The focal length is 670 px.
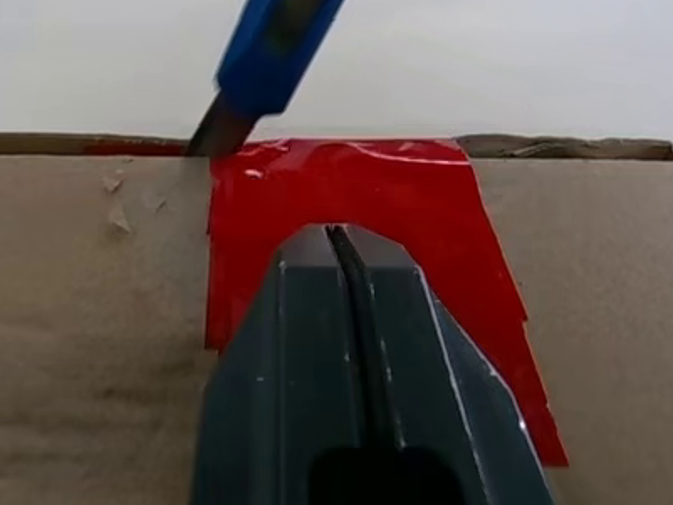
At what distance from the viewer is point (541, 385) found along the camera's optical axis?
0.320 feet

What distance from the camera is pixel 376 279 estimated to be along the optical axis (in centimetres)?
7.5

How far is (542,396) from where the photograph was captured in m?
0.096

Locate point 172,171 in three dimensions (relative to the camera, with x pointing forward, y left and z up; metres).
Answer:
(0.117, 0.030, 0.015)

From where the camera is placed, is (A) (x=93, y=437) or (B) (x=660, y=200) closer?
(A) (x=93, y=437)

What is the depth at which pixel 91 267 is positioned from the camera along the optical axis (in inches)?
4.06

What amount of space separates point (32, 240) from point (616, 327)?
94 millimetres

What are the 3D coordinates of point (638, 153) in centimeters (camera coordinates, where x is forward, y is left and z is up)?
(14.4, -6.4, 2.1)

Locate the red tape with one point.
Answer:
[361,217]

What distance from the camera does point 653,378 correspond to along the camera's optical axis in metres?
0.102

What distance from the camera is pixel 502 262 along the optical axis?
0.112 m

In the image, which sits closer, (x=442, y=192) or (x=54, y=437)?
(x=54, y=437)

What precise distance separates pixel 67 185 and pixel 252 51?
4.0cm

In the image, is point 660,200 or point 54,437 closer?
point 54,437

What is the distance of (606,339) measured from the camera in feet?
0.346

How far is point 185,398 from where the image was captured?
8.8cm

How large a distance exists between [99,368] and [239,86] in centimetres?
5.5

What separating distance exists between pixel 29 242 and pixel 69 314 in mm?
17
